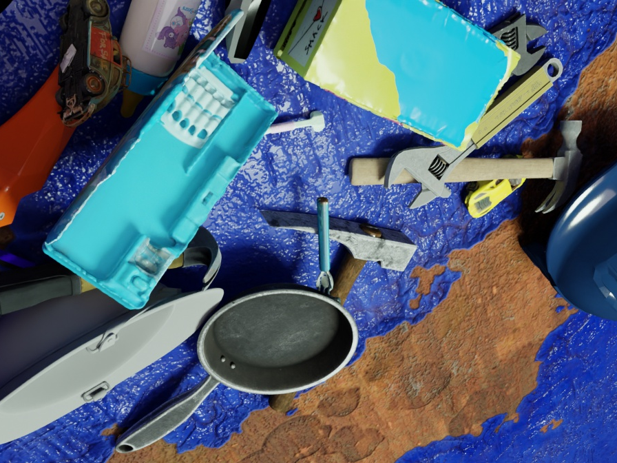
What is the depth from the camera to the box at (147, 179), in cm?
50.9
